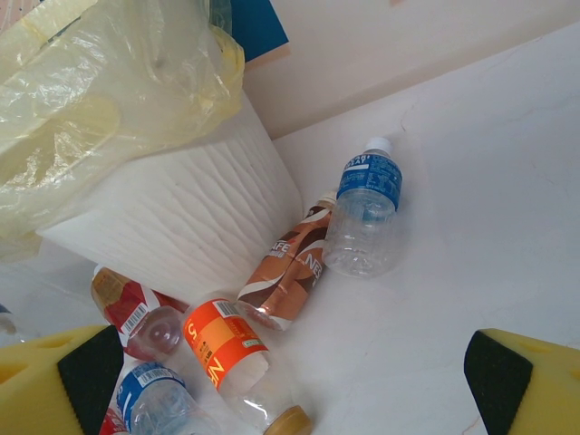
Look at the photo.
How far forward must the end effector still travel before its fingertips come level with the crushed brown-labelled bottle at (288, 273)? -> Roughly 21 cm
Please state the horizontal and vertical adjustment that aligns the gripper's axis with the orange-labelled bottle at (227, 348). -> 6 cm to the left / 18 cm down
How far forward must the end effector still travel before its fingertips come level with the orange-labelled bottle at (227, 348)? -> Roughly 16 cm
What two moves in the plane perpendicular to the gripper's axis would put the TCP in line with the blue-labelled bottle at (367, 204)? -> 7 cm to the right / 7 cm down
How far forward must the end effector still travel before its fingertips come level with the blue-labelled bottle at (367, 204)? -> Roughly 25 cm
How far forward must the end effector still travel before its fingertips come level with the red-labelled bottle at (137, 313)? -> Roughly 23 cm
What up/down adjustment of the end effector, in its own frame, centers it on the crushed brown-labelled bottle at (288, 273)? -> 13 cm down
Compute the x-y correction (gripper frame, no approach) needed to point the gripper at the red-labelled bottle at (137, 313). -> 17 cm to the left / 19 cm down
